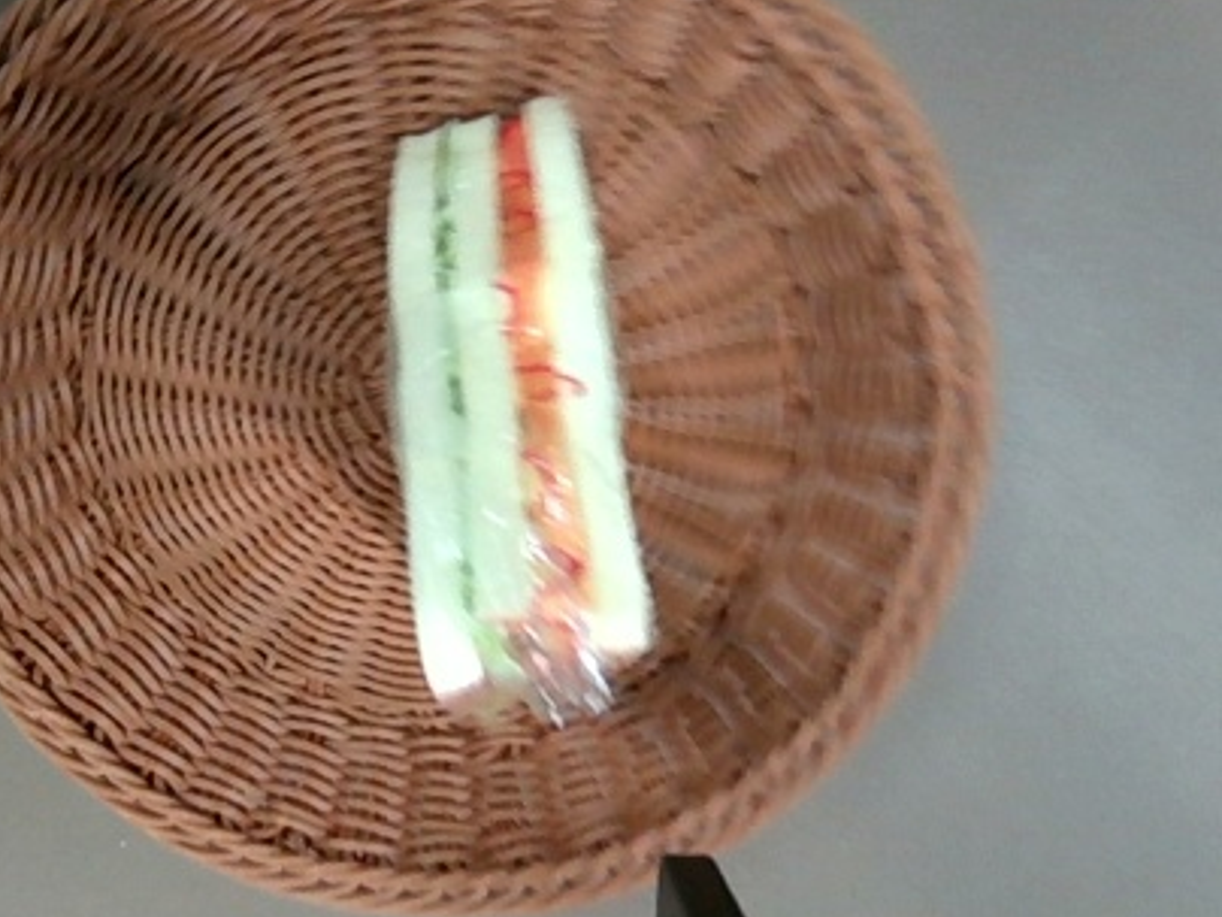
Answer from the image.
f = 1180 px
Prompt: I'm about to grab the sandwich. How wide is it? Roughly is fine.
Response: around 0.05 m

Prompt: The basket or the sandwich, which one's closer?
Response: the sandwich

